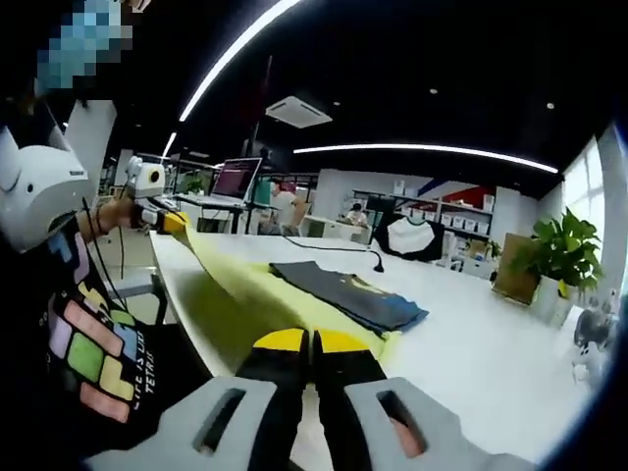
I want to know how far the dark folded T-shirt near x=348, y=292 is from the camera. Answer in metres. 0.401 m
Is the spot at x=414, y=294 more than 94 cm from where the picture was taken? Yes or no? no
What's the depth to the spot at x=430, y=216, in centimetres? 459.6 cm
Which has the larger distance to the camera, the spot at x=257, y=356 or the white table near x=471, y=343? the white table near x=471, y=343
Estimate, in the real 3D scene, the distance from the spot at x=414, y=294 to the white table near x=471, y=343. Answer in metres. 0.242 m
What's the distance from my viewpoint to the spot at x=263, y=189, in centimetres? 215.0 cm
